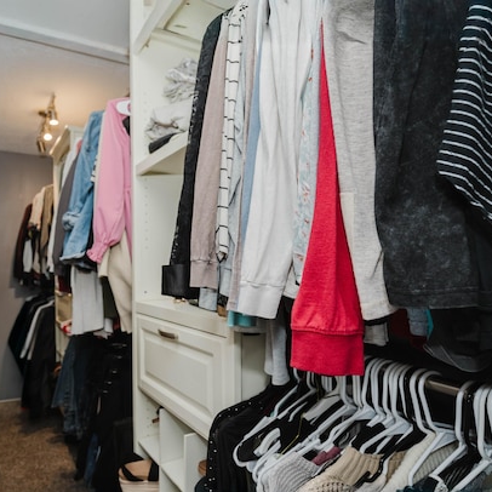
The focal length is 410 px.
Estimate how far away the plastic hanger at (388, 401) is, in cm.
73.9
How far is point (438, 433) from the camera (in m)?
0.676
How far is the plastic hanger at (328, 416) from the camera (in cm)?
82.7
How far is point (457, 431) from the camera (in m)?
0.616
